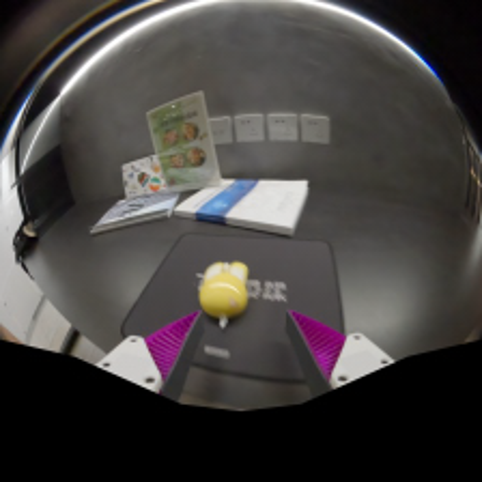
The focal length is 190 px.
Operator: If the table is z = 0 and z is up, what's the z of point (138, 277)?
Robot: ~0.0cm
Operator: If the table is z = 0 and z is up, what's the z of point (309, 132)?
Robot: ~17.9cm
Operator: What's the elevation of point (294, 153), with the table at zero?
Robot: ~10.6cm
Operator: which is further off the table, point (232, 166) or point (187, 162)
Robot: point (187, 162)
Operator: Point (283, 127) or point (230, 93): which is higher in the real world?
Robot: point (230, 93)
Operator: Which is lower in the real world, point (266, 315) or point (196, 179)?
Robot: point (266, 315)
